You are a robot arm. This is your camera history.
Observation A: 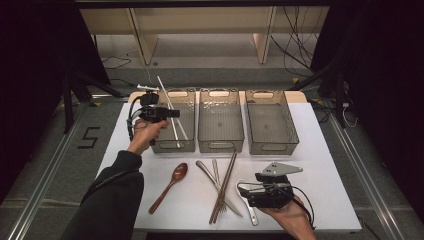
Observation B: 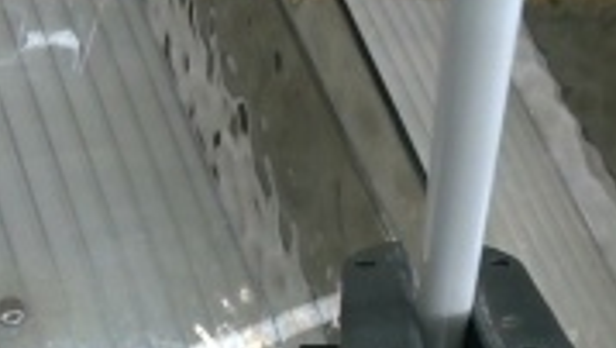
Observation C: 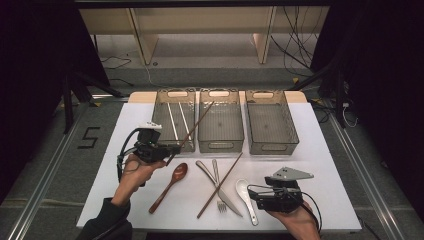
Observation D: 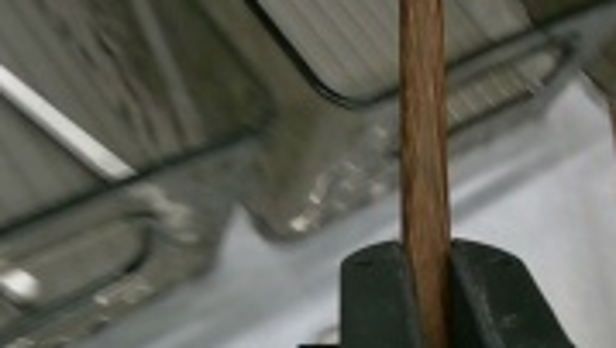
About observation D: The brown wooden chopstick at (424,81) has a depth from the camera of 10.2 centimetres.
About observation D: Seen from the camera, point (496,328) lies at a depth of 8.0 centimetres.
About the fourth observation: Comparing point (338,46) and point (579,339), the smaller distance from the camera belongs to point (579,339).
